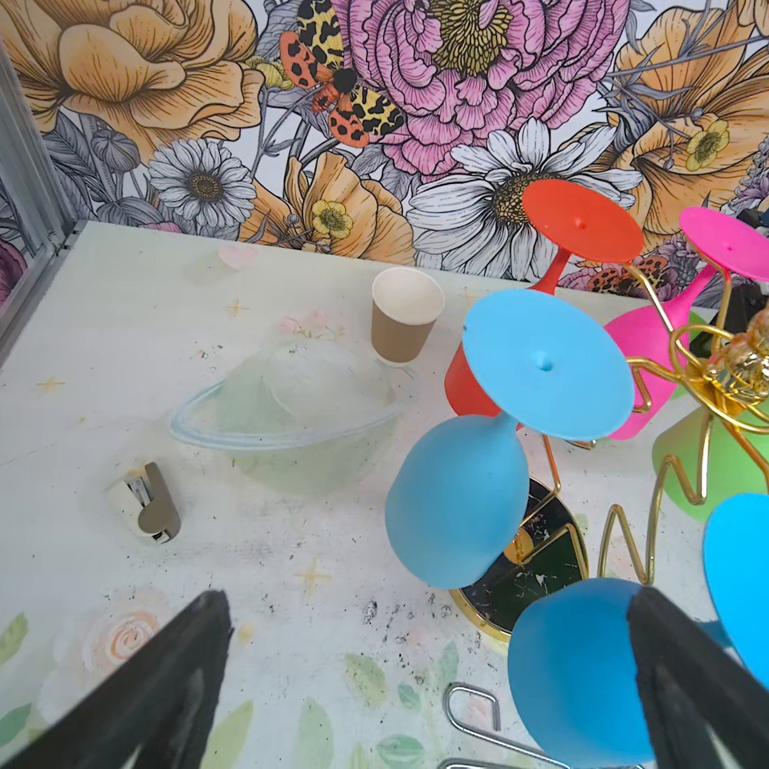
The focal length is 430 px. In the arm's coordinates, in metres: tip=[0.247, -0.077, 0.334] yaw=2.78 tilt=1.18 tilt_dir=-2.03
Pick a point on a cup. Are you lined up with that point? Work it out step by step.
Cup: pixel (410, 300)
Spot straight below the gripper: (325, 725)
Gap right in the picture ≈ 0.037 m
Gap up in the picture ≈ 0.367 m
Picture right, in the arm's axes = (cos(yaw), sin(yaw)) = (cos(2.78), sin(2.78)) = (-0.935, 0.354)
Picture up, in the arm's axes = (-sin(yaw), cos(yaw)) = (-0.354, -0.935)
Move = gap right × picture right + gap up × picture up = 0.037 × (-0.935, 0.354) + 0.367 × (-0.354, -0.935) = (-0.165, -0.330) m
New position = tip + move = (0.247, -0.077) + (-0.165, -0.330) = (0.082, -0.407) m
Length of the move = √((-0.165)² + (-0.330)²) = 0.369 m
Lined up (within 0.02 m)? 0.369 ≥ 0.02, so no
